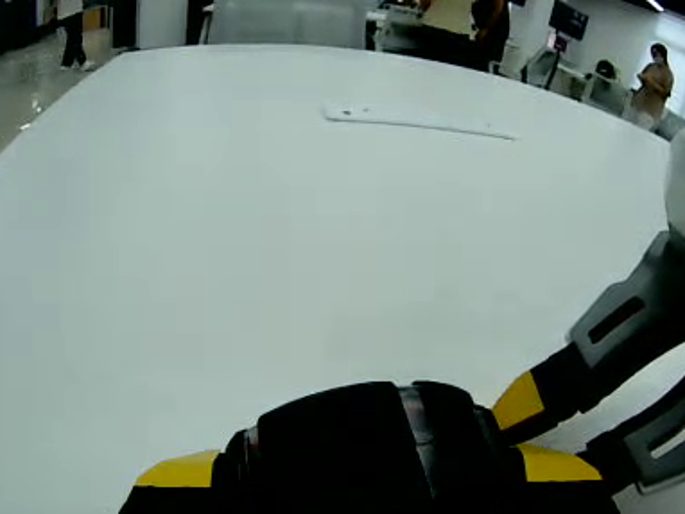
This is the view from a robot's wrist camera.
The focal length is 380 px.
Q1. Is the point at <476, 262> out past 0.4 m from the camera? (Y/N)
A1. N

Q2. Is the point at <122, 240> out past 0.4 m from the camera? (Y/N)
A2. N

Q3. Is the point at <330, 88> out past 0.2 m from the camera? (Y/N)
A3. Y

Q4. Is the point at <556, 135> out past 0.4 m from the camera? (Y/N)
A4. Y

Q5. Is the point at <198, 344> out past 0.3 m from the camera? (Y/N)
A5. N

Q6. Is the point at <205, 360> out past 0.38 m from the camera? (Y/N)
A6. N

